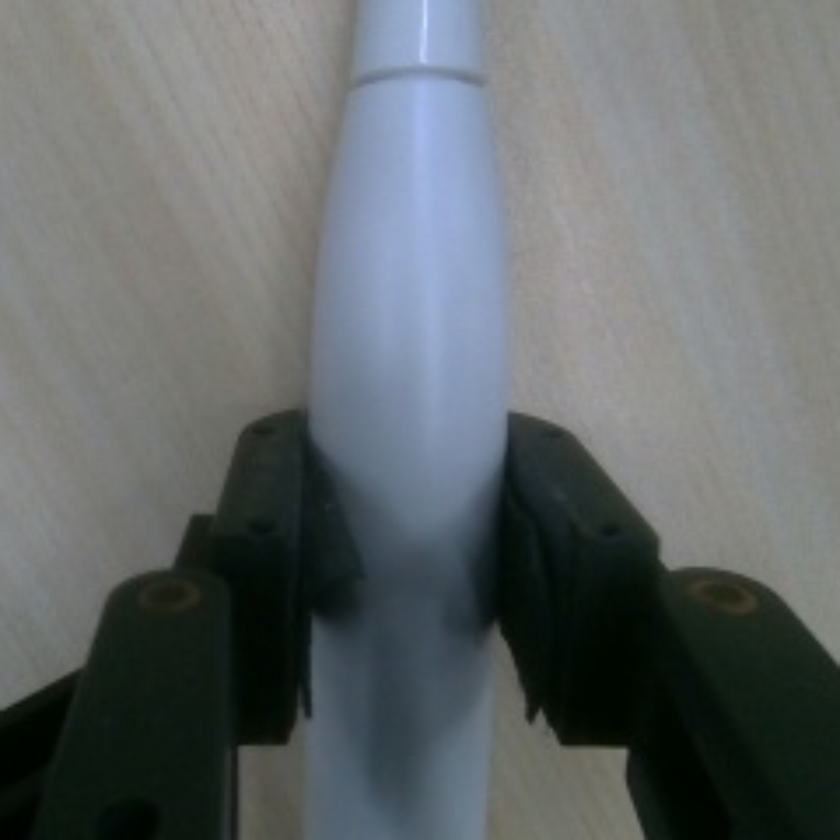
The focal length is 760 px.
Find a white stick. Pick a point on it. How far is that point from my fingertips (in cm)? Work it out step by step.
Where the fingertips would meet: pixel (388, 464), depth ~ 11.2 cm
White stick: pixel (407, 404), depth ~ 8.0 cm
Forward = object depth - fingertip depth = 8.0 - 11.2 = -3.2 cm
Right of the fingertips ~ 0.0 cm
Down from the fingertips ~ -0.8 cm
Total distance = sqrt(forward**2 + right**2 + down**2) = sqrt((-3.2)**2 + 0.0**2 + (-0.8)**2) = 3.3 cm
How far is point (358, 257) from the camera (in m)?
0.080
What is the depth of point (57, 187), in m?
0.103
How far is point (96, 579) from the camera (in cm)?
11.4
